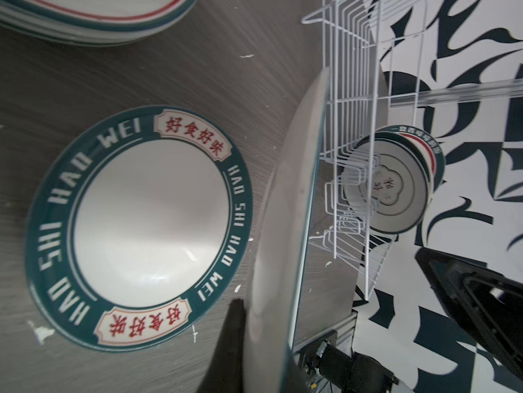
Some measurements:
Question: Width across the lettered plate at (140, 215), please. (in centimetres) Reply in plain English.
Answer: It's about 16.4 centimetres across.

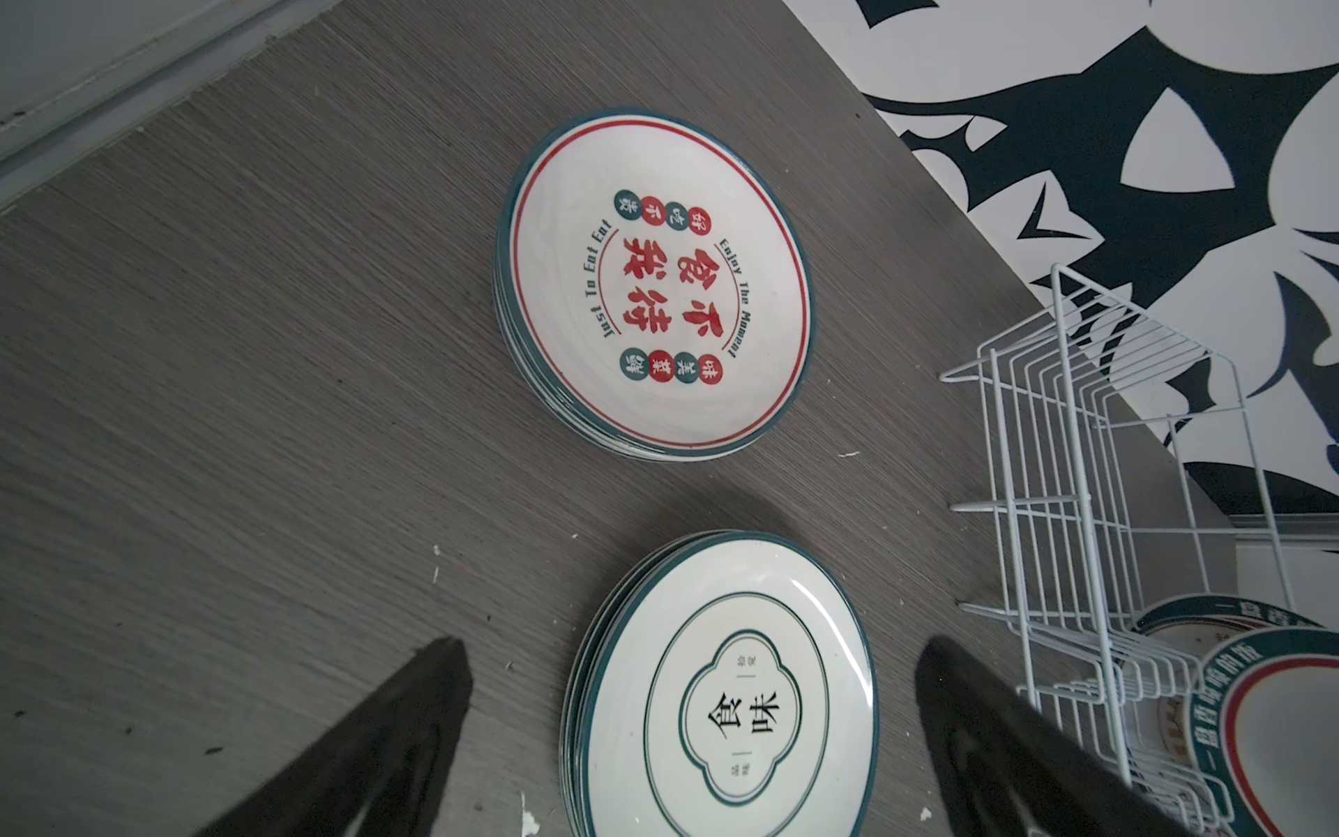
Question: Width across the top plate at (648, 248), please. (in centimetres) Reply in plain English.
Answer: It's about 19.1 centimetres across.

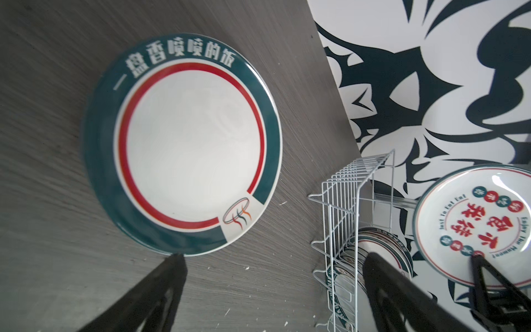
Question: Width across the green-rimmed plate at (181, 136), please. (in centimetres) Reply in plain English.
Answer: It's about 19.3 centimetres across.

